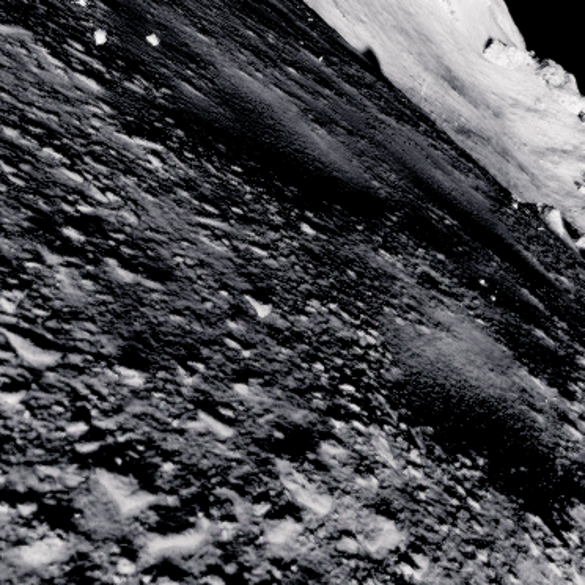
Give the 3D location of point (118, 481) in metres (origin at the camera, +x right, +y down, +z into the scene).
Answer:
(-0.24, 0.27, 0.72)

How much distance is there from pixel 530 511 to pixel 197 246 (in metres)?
1.07

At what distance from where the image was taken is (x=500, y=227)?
3476 millimetres

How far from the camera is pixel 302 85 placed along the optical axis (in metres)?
2.95

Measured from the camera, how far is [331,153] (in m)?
2.32

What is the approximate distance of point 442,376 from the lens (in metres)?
1.46

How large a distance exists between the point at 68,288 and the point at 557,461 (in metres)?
1.46

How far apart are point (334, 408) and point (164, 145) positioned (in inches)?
34.7

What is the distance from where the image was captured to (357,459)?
101cm

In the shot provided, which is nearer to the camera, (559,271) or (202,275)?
(202,275)

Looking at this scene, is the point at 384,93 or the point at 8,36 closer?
the point at 8,36

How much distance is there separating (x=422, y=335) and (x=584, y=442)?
2.56 ft

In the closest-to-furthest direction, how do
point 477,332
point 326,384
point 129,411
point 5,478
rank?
point 5,478 → point 129,411 → point 326,384 → point 477,332

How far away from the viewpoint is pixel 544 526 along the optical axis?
1.22 meters

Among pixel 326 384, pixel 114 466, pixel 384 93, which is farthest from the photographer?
pixel 384 93

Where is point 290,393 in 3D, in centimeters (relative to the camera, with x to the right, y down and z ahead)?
(0, 21, 103)

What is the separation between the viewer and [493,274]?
99.5 inches

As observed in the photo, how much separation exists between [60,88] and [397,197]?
156 cm

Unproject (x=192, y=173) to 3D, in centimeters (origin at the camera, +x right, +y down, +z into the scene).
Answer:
(-27, -33, 144)

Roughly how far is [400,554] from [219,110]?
1.58 meters

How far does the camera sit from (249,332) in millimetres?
1096

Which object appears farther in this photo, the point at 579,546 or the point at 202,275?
the point at 579,546

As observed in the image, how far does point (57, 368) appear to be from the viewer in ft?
2.58
